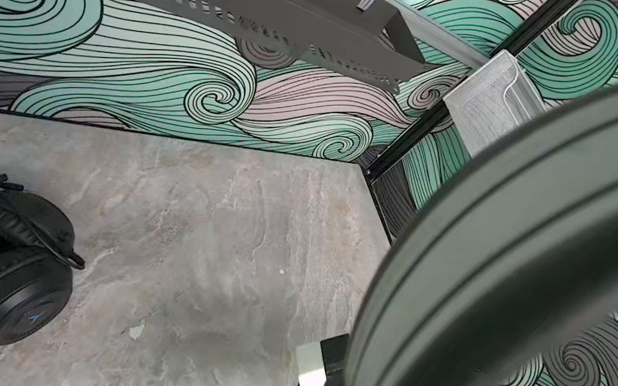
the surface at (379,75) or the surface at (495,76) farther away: The surface at (495,76)
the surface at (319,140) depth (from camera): 0.924 m
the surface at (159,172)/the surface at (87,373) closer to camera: The surface at (87,373)
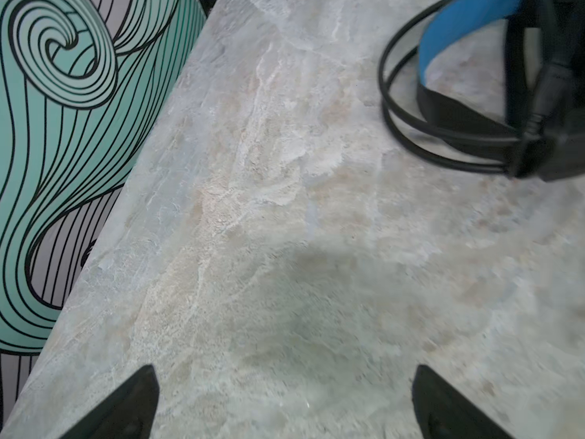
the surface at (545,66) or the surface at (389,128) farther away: The surface at (389,128)
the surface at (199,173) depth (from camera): 0.274 m
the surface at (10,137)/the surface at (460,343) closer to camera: The surface at (460,343)
